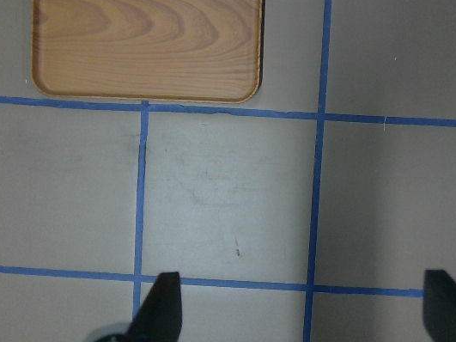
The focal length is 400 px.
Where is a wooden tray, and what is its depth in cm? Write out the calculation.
Pixel: (144, 15)
Edges: (34, 11), (261, 20)
Apparent size = √((261 − 34)² + (20 − 11)²) = 227 px
Real size ≈ 30.8 cm
Depth = focal length × real size ÷ apparent size = 400 × 30.8 ÷ 227 = 54.3 cm
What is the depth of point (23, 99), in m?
0.543
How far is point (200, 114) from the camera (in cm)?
54.2
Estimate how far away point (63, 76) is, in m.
0.540
